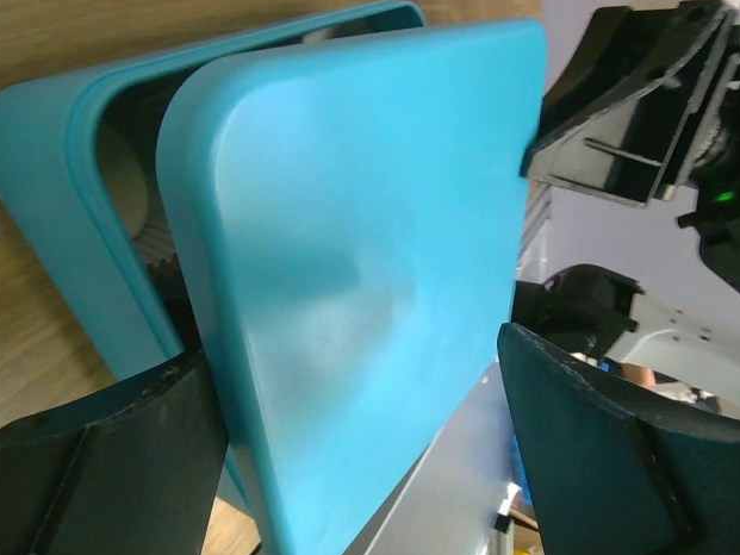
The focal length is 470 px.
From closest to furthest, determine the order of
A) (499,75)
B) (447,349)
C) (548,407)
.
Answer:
(548,407), (499,75), (447,349)

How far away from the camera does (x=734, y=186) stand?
0.940 ft

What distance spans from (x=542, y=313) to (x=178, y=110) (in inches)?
17.51

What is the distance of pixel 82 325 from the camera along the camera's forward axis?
0.543 feet

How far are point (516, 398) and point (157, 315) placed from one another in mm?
104

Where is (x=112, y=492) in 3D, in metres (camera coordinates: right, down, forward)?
(-0.042, 0.035, 0.075)

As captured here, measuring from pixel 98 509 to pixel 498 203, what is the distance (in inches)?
7.16

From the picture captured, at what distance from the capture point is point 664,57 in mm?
214

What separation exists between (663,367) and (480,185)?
369mm

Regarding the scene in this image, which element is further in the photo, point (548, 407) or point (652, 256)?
point (652, 256)

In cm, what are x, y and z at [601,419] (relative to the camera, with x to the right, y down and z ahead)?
(4.2, 2.6, 8.2)

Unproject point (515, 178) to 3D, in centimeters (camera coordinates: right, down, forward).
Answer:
(6.8, -4.6, 21.5)

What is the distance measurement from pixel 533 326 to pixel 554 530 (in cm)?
39.7

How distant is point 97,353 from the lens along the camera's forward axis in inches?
6.90

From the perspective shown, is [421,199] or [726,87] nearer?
[421,199]

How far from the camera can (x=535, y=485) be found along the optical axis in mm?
117

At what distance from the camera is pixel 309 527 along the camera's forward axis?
152 millimetres

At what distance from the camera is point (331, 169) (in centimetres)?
11.5

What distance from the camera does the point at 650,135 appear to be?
0.231 metres

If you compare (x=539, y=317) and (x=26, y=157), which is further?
(x=539, y=317)

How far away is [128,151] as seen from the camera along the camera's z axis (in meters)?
0.166

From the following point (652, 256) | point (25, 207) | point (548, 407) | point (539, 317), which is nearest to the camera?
point (548, 407)

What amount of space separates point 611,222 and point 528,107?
1.996 feet
